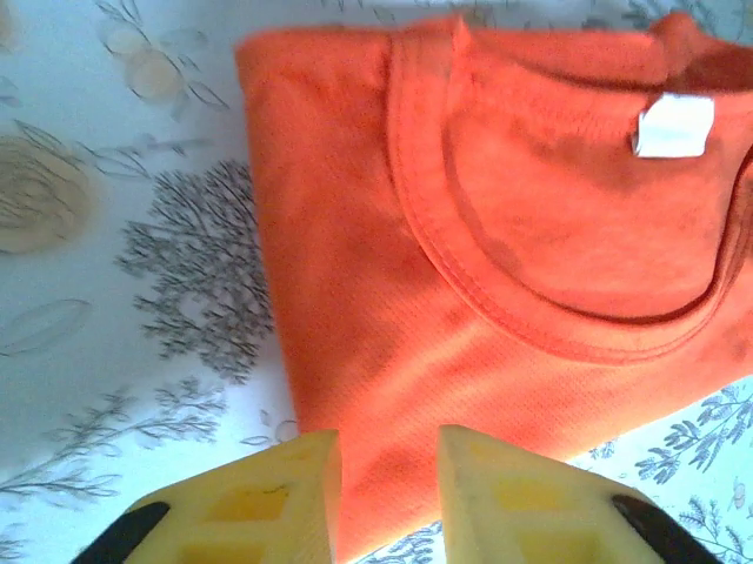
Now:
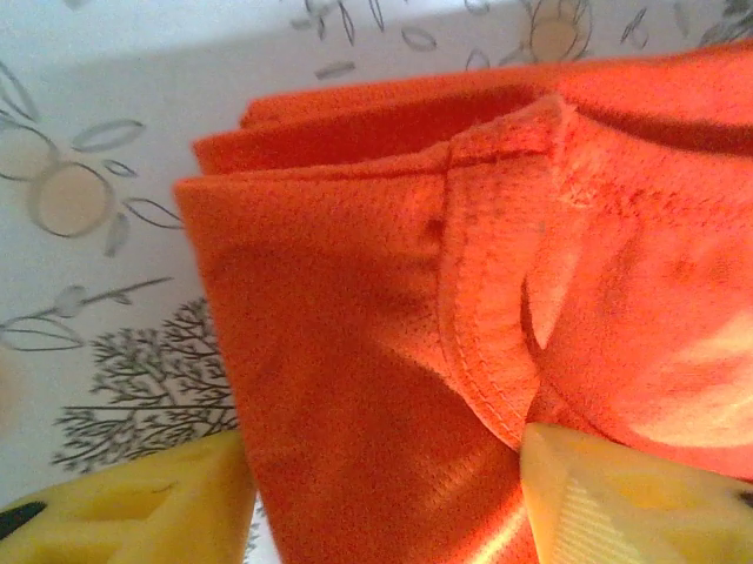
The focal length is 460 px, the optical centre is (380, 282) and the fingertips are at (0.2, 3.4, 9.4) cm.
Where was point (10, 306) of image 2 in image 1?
[101, 139]
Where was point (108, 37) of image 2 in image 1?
out of view
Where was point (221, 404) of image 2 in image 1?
[238, 241]
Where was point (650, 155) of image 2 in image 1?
[518, 70]
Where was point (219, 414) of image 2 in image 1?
[236, 248]
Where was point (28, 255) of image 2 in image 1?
[120, 107]
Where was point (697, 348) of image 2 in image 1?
[560, 208]
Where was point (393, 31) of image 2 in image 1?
[368, 8]
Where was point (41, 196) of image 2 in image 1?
[135, 70]
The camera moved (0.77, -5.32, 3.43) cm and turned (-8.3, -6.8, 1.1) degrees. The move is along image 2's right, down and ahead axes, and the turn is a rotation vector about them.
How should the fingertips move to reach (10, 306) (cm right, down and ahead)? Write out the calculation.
Same point in image 1: (101, 139)
Lens distortion: small
With the camera's turn undone = (101, 139) rotated by (8.3, 6.8, -1.1) degrees = (155, 79)
Parallax in y = 79 - 306 = -227 px
Pixels from centre = 79 - 282 = -203 px
Depth = (focal length * move down - pixels from centre * move ahead) / parallax = (460 * (-5.32) - (-203) * 3.43) / (-227) = (-2447.2 - (-696.29)) / (-227) = -1750.91 / (-227) = 7.7 cm
Right of the camera = (x - centre x) * depth / focal length = (10 - 380) * 7.7 / 460 = -6.2 cm
Down from the camera = (y - centre y) * depth / focal length = (306 - 282) * 7.7 / 460 = 0.4 cm
Offset = (right, down, depth) - fingertips = (-6.2, 0.4, 7.7) - (0.2, 3.4, 9.4) = (-6.4, -3.0, -1.7) cm
Between the fingers? no
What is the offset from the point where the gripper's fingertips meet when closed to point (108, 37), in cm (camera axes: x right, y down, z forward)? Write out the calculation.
Same point in image 1: out of view, so can't triangulate
Depth ~ 7.5 cm
Right of the camera = (x - centre x) * depth / focal length = (108 - 380) * 7.5 / 460 = -4.4 cm
Down from the camera = (y - centre y) * depth / focal length = (37 - 282) * 7.5 / 460 = -4.0 cm
Offset = (right, down, depth) - fingertips = (-4.4, -4.0, 7.5) - (0.2, 3.4, 9.4) = (-4.6, -7.4, -1.9) cm
Between the fingers? no
